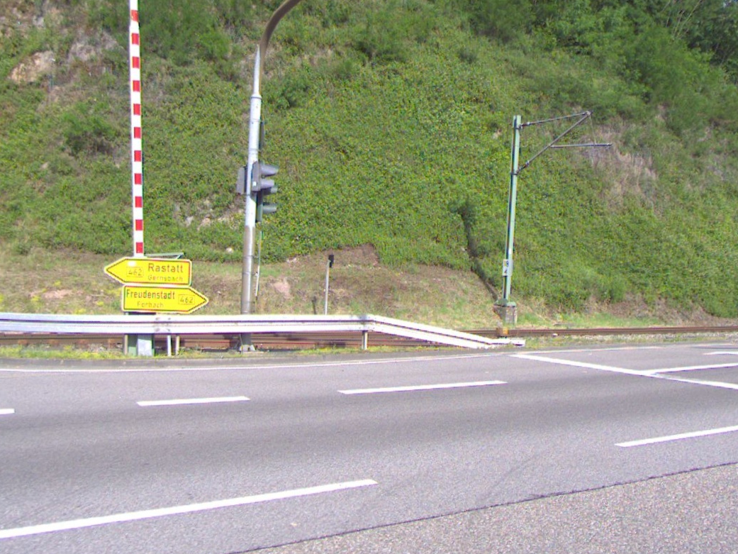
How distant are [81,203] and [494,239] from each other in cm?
1731

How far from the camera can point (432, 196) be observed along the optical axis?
32.4 metres

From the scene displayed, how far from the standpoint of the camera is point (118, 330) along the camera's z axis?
16.1 metres

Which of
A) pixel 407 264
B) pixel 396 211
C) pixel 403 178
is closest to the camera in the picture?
pixel 407 264

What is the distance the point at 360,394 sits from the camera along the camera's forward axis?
901 cm

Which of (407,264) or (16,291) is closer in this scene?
(16,291)

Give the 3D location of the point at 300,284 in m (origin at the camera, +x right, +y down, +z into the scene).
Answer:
(-2.49, 0.27, 25.03)

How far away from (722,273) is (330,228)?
2148 cm

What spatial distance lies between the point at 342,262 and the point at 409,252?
10.7 feet

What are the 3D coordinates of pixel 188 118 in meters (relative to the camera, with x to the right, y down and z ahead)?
(-8.01, -6.75, 30.42)

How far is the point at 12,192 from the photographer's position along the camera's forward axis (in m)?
25.4

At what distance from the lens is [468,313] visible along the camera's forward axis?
26.7 meters

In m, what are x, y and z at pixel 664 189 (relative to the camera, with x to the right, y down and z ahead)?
(16.52, -4.70, 40.41)

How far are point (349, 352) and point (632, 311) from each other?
858 inches

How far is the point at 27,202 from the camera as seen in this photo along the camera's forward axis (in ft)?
81.3

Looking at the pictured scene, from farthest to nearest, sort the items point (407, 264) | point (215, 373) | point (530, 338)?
point (407, 264) > point (530, 338) > point (215, 373)

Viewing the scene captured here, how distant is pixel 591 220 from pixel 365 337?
23232mm

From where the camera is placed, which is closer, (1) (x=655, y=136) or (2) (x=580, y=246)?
(2) (x=580, y=246)

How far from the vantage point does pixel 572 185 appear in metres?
37.6

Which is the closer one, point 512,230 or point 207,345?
point 207,345

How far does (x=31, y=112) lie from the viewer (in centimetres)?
2969

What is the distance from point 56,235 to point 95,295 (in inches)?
157

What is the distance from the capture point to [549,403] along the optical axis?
8.87 meters
